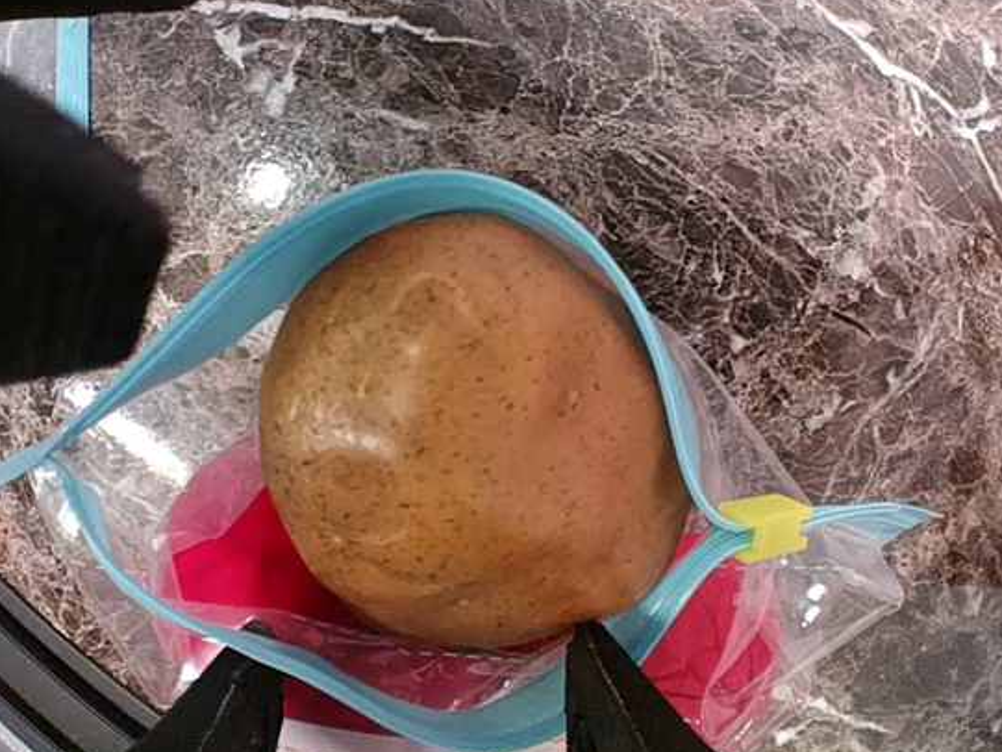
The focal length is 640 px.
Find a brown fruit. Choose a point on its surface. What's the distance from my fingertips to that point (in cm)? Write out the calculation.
Where the fingertips would meet: at (424, 655), depth ~ 9.4 cm
Brown fruit: at (469, 465), depth ~ 7.2 cm
Forward = object depth - fingertip depth = 7.2 - 9.4 = -2.2 cm
Right of the fingertips ~ 0.5 cm
Down from the fingertips ~ -3.7 cm
Total distance = sqrt(forward**2 + right**2 + down**2) = sqrt((-2.2)**2 + 0.5**2 + (-3.7)**2) = 4.3 cm
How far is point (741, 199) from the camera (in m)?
0.177
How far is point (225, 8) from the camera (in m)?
0.196
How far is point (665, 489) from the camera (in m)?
0.085
